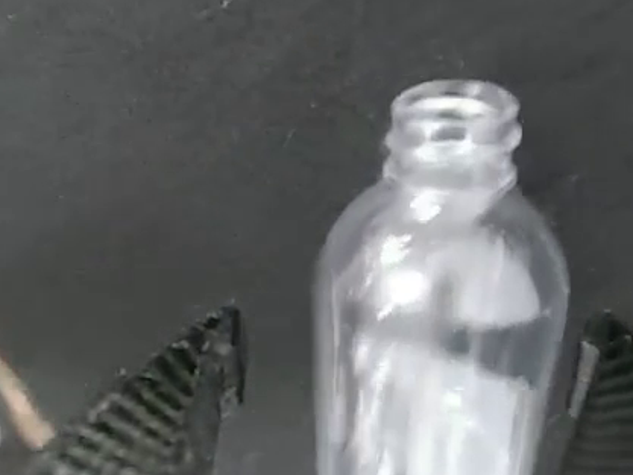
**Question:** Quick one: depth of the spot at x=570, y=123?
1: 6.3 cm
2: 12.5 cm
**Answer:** 2

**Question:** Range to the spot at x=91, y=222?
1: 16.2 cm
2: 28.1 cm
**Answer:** 1

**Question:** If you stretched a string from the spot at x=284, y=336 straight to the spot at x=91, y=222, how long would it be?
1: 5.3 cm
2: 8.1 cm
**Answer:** 1

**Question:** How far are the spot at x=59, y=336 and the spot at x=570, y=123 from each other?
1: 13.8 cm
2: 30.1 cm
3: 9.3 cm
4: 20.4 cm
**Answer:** 1

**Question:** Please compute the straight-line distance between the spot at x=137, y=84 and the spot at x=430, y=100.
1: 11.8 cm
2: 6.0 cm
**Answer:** 2

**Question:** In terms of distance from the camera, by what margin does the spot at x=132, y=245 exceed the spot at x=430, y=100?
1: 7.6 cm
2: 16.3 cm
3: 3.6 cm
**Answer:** 3

